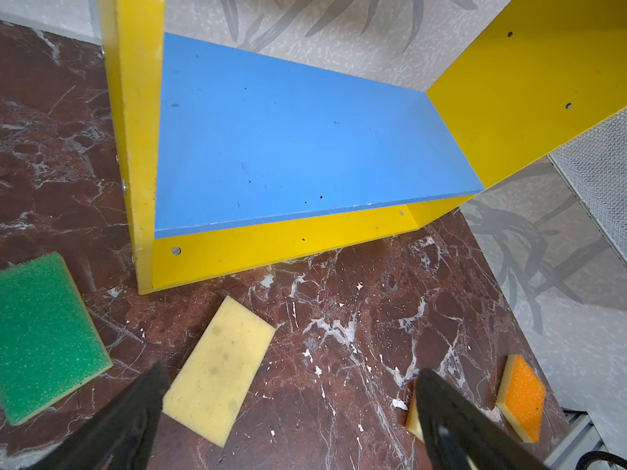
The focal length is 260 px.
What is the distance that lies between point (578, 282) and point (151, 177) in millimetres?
794

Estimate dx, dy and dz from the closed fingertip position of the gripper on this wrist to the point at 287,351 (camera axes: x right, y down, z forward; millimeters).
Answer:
(-25, 86, 233)

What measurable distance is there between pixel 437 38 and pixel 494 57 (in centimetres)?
24.1

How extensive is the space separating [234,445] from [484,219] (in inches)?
29.35

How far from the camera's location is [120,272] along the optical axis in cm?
26.6

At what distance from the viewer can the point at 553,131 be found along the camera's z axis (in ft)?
1.28

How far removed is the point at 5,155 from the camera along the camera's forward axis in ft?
0.83

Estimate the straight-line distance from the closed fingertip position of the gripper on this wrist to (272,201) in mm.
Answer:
157

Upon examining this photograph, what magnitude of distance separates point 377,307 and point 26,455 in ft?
1.34

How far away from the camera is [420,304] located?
0.48 m

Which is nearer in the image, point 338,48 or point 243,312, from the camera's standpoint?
point 243,312

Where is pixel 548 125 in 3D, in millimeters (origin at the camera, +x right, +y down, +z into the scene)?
(316, -139, 393)

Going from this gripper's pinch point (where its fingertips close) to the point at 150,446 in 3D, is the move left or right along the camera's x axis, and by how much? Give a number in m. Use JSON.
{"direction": "left", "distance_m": 0.044}

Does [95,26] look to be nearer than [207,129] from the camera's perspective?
No

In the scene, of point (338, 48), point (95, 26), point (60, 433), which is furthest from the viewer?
point (338, 48)

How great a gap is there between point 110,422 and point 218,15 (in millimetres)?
543

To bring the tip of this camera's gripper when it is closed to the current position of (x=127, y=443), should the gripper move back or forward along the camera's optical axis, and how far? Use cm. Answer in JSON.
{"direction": "back", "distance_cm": 1.9}

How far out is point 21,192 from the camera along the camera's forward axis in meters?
0.25

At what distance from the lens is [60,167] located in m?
0.28

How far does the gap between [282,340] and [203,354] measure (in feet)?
0.33

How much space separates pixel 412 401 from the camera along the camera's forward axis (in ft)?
1.27

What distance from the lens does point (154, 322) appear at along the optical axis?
10.44 inches

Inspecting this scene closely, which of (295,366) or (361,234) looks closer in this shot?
(295,366)

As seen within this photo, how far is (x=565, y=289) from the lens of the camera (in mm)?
618

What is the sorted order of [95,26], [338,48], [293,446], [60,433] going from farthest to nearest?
[338,48]
[95,26]
[293,446]
[60,433]

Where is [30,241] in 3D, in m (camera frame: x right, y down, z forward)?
(-0.283, 0.006, 0.236)

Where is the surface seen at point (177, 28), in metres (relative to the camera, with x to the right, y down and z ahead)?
(-0.230, -0.324, 0.421)
